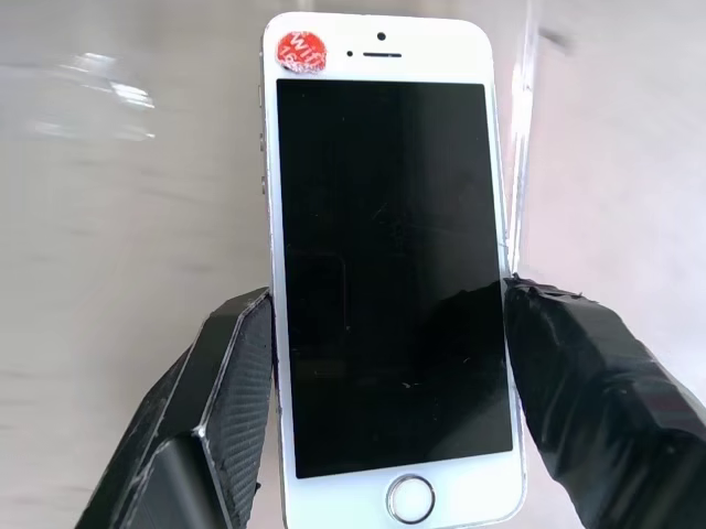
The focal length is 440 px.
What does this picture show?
It shows a white smartphone with a black screen held between two black gripper fingers against a pale background.
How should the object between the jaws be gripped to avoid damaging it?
Gently, by its side edges.
From where this photo was taken, how far away is the point at (457,68), in centimetres? Format: JSON
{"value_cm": 10.7}
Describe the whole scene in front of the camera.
A white smartphone with a dark, blank screen is held upright between two black gripper jaws. It has a round red sticker in its top left corner and a round home button at the bottom. The background is a plain, pale, blurry surface with some glare.
Is the separation between the white smartphone at (385,274) and the camera under 8 cm? Format: JSON
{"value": false}
